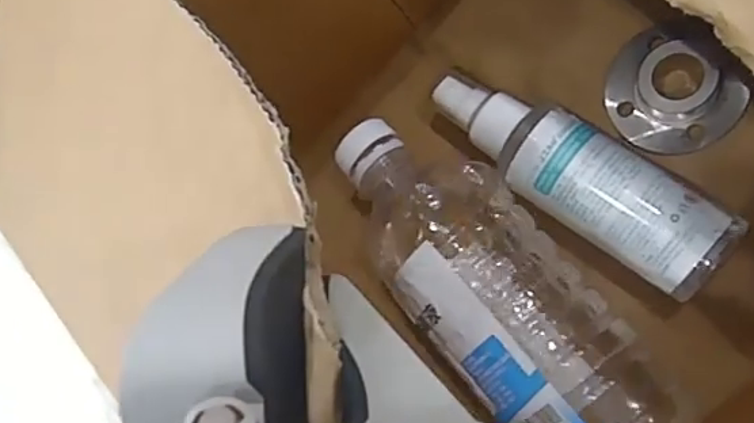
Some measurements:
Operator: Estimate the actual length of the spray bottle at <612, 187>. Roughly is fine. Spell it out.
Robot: fourteen centimetres
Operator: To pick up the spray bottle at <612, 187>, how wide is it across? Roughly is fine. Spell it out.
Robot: four centimetres
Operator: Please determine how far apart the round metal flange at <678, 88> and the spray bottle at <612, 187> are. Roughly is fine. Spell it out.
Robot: six centimetres
